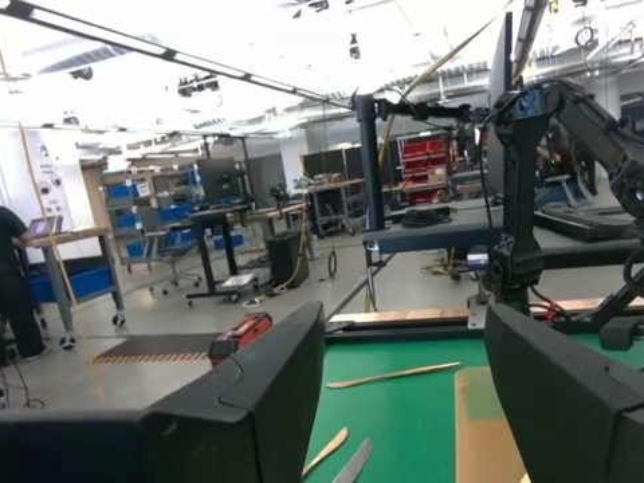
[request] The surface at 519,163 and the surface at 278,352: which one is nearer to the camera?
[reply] The surface at 278,352, it seems.
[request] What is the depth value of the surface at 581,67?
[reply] 4.39 meters or so.
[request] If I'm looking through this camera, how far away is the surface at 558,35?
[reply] Its depth is about 4.42 meters.
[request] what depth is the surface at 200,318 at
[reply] About 4.04 meters from the camera.
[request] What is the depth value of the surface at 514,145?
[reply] Looks like 0.64 meters.
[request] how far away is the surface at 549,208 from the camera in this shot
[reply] Close to 1.48 meters.
